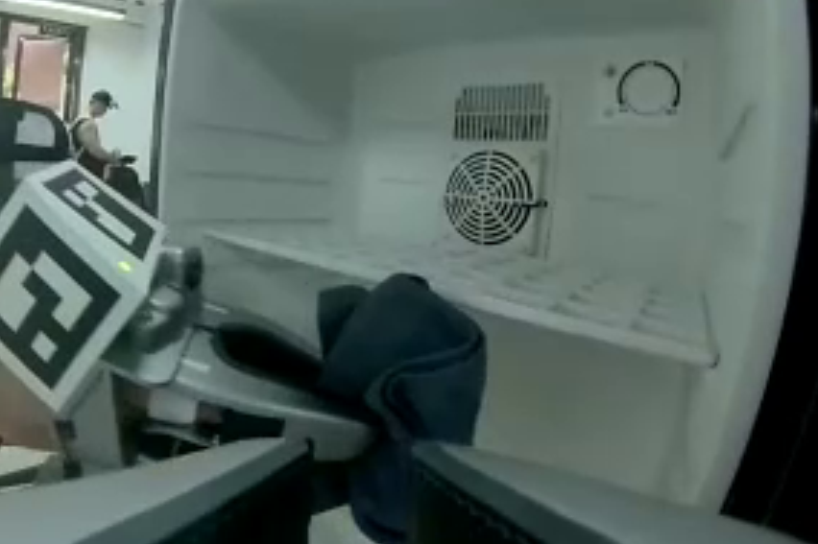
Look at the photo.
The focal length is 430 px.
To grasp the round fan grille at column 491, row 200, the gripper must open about 0.077 meters.
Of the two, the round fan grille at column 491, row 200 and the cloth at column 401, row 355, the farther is the round fan grille.
